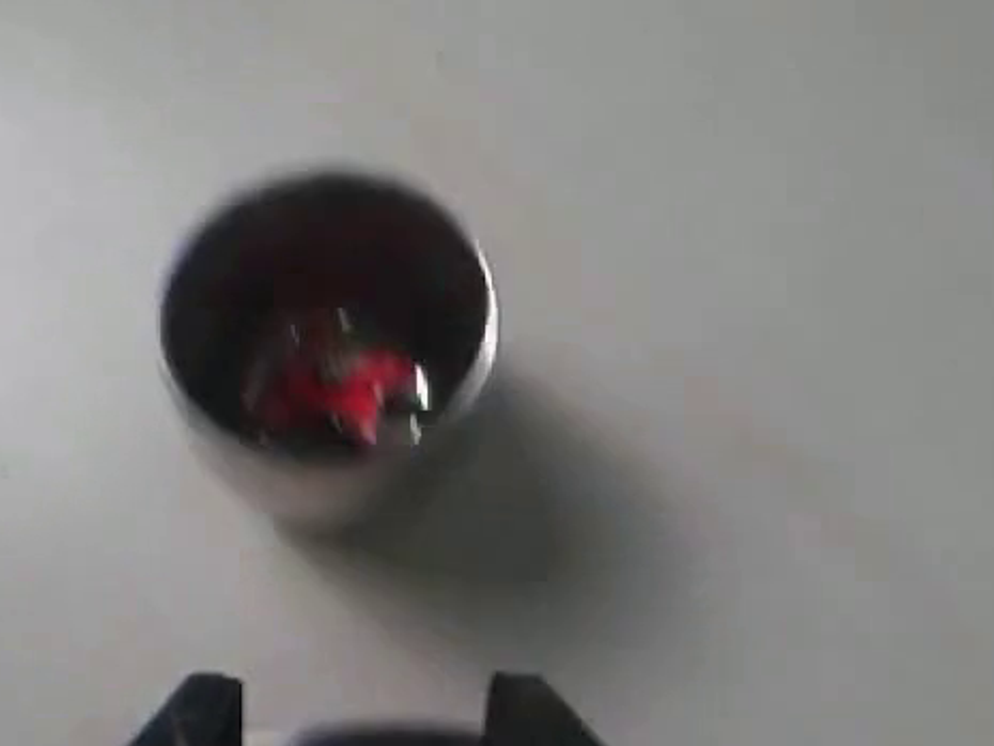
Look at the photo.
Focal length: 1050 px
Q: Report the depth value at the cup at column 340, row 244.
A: approx. 226 mm
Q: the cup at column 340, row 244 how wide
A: approx. 66 mm
